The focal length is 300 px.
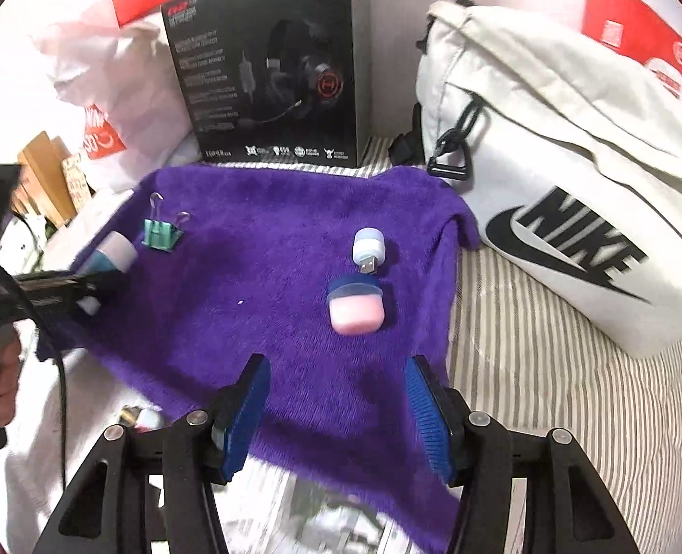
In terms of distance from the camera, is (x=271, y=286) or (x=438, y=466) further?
(x=271, y=286)

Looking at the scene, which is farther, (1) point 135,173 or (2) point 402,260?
(1) point 135,173

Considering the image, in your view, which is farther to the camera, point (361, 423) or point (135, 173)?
point (135, 173)

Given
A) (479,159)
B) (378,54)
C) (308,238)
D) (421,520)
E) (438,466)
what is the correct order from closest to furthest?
(438,466) → (421,520) → (479,159) → (308,238) → (378,54)

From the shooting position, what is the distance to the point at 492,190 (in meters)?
0.18

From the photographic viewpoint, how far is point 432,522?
0.315 feet

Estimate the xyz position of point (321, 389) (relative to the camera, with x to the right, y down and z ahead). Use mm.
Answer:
(-12, 67, 168)

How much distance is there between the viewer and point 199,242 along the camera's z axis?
25.1cm

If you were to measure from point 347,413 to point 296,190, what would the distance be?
0.19 m

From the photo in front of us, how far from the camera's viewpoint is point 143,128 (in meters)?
0.27

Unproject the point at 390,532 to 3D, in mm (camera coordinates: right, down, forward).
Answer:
(27, 139, 115)

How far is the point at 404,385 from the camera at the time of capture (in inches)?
6.51

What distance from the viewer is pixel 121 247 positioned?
21.8cm

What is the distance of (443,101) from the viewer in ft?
0.58

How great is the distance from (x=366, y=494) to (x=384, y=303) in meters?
0.12

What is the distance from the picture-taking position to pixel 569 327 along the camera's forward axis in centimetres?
18.3

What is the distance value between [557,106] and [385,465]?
9.94 inches

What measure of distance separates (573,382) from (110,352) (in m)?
0.33

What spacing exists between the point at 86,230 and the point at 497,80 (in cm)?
50.0

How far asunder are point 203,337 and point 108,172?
0.31 metres

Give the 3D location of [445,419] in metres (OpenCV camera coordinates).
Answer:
(0.030, 0.041, 0.075)

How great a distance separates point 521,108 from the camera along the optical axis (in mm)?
147

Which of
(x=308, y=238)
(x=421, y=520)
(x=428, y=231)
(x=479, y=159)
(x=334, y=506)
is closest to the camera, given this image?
(x=421, y=520)
